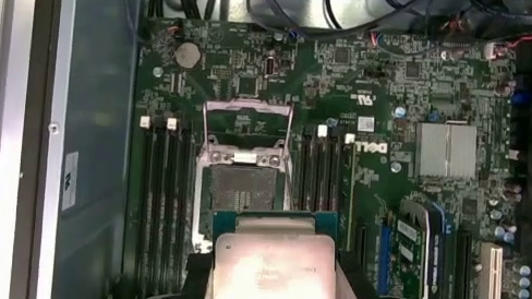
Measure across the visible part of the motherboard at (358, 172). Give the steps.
Actual size: about 30.5 cm
Opposite edges: (131, 157), (515, 184)
Apparent size = sqrt((515 - 131)^2 + (184 - 157)^2) = 385 px
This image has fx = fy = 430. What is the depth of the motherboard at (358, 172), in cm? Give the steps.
Distance = focal length * actual size / apparent size = 430 * 30.5 / 385 = 34.1 cm
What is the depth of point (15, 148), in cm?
36.5
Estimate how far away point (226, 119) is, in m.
0.34
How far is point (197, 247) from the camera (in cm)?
33.6
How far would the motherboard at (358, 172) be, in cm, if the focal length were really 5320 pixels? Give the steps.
Distance = focal length * actual size / apparent size = 5320 * 30.5 / 385 = 421.5 cm
